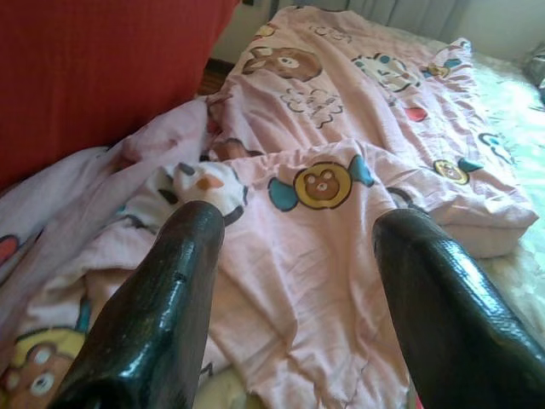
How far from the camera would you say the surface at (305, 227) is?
44.1 cm
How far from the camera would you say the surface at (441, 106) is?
88.6 cm
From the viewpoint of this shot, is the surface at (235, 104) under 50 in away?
yes
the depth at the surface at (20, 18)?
24.6 cm
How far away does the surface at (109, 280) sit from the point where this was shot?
32.0 cm
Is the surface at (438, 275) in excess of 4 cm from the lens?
yes
